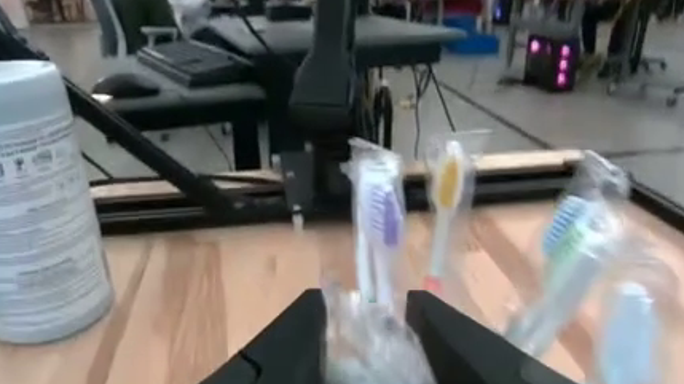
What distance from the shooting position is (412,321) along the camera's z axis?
9.4 cm

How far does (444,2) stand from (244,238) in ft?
20.189

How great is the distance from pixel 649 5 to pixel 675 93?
0.778m

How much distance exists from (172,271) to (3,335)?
0.158m

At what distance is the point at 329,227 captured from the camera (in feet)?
1.979

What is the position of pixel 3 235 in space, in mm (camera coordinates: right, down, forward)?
(-252, 32, 371)

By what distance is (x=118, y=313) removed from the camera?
45.0 centimetres

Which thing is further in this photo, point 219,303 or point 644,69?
point 644,69

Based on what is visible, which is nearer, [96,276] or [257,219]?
[96,276]

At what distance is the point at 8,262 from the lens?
379 mm

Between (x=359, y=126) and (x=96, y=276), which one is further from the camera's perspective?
(x=359, y=126)

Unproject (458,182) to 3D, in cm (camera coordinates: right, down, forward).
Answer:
(5.1, -0.4, 23.1)

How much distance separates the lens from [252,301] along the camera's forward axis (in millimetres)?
468

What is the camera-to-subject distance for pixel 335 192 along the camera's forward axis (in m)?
0.617

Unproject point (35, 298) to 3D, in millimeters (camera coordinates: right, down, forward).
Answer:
(-244, 85, 395)

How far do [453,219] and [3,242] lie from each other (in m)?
0.334

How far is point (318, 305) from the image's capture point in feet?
0.309

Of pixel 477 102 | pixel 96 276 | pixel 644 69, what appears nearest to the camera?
pixel 96 276

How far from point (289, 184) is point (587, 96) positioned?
4690 mm

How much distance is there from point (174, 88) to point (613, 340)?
968 mm

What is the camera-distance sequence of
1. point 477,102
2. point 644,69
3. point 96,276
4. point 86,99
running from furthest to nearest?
1. point 644,69
2. point 477,102
3. point 86,99
4. point 96,276

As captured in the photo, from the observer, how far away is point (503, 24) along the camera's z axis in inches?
238.77

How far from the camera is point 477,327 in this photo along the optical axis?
8.4 cm
